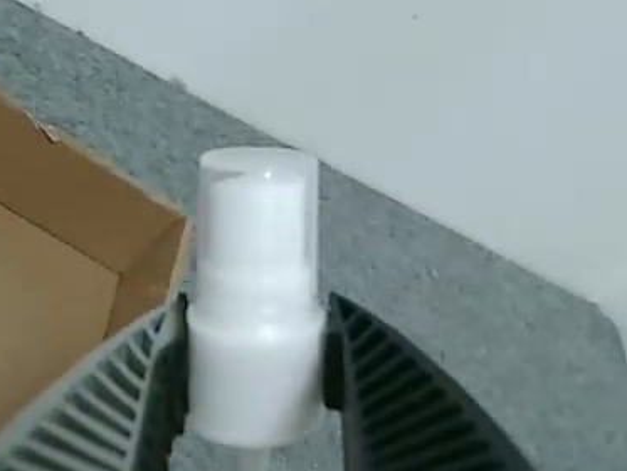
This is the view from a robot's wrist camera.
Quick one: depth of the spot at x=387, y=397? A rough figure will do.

Depth: 0.10 m.

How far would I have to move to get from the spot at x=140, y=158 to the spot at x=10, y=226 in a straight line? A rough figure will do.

The distance is about 0.11 m.

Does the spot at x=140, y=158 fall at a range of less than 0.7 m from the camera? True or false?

True.

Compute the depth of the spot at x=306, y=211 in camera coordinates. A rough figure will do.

About 0.12 m from the camera.

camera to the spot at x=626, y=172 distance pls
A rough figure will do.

Roughly 0.66 m from the viewpoint.

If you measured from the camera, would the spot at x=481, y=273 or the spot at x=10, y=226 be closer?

The spot at x=10, y=226 is in front.

